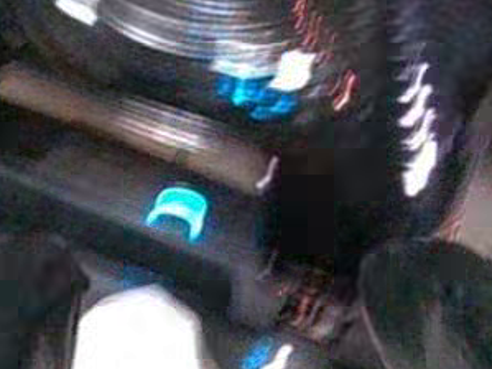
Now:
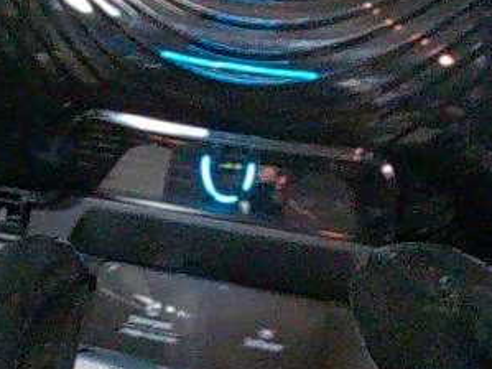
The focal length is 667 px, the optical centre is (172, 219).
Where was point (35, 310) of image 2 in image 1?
on the gripper
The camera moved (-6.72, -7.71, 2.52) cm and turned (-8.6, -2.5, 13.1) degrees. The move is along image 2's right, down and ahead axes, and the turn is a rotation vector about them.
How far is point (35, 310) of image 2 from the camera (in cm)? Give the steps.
Same point in image 1: it moves with the camera, so can't triangulate
Depth by eye ≈ 7.9 cm
